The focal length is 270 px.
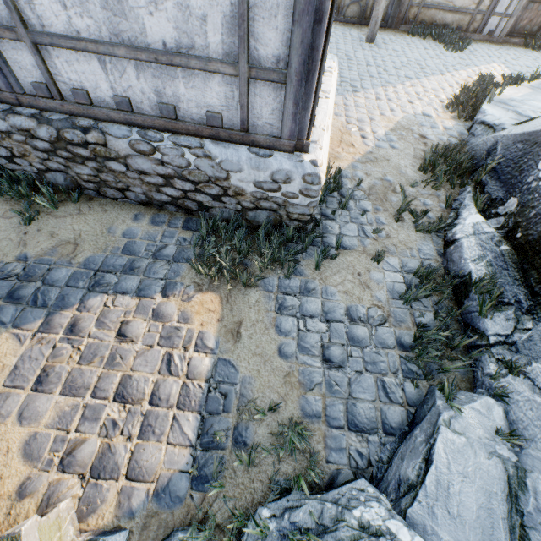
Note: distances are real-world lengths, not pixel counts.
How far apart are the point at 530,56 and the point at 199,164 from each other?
1220 centimetres

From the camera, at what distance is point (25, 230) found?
3252 mm

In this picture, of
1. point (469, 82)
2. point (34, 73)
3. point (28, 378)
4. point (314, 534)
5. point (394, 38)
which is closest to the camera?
point (314, 534)

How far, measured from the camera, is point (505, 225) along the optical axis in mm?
3598

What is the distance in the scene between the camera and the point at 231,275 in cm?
293

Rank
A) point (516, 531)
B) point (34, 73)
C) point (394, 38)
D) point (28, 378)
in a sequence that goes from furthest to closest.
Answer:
point (394, 38), point (34, 73), point (28, 378), point (516, 531)

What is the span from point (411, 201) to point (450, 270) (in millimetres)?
1055

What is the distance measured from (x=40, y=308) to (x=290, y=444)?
2.70 m

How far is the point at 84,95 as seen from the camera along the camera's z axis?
272 centimetres

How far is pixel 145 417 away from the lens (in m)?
2.23

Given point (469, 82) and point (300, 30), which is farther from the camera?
point (469, 82)

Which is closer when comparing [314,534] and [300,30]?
[314,534]

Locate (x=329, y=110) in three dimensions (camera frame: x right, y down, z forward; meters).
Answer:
(0.75, -2.06, 3.47)

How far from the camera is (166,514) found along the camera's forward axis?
191 cm

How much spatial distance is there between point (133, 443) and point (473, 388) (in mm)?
3031

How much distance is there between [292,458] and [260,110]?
305cm

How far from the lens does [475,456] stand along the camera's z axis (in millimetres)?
2027

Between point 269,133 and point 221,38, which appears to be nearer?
point 221,38

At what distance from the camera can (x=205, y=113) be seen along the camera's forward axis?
264 cm

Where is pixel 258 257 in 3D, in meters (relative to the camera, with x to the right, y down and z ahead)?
(-0.14, -0.15, 3.16)

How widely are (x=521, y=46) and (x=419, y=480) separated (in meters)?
13.9

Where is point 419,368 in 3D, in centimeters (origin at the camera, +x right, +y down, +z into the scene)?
(143, 94, 260)

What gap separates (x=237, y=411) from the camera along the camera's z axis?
7.41ft
